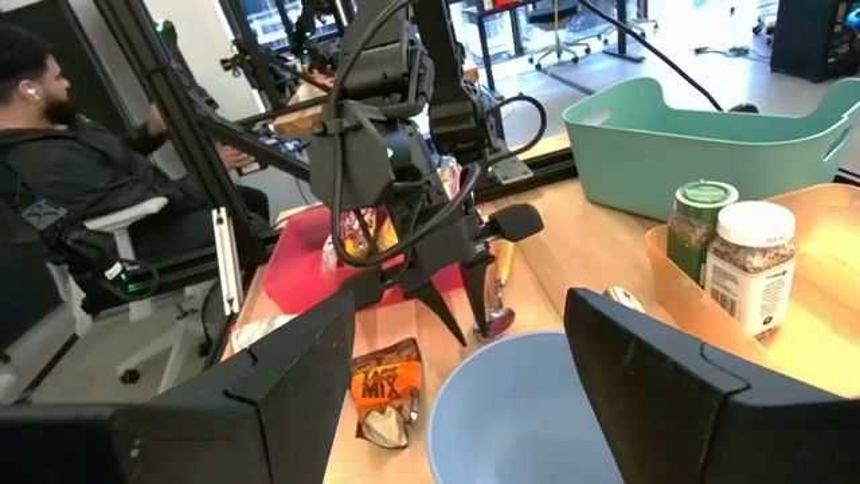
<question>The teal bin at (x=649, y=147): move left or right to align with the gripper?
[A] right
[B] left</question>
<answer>B</answer>
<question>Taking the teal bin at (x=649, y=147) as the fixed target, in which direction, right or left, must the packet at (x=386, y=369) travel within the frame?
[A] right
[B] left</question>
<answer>A</answer>
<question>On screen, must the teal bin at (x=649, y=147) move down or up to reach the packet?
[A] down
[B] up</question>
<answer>A</answer>
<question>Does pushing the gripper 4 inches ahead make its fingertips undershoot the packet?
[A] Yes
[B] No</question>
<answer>A</answer>
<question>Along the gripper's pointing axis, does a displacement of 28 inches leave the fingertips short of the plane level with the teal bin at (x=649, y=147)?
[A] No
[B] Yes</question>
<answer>A</answer>
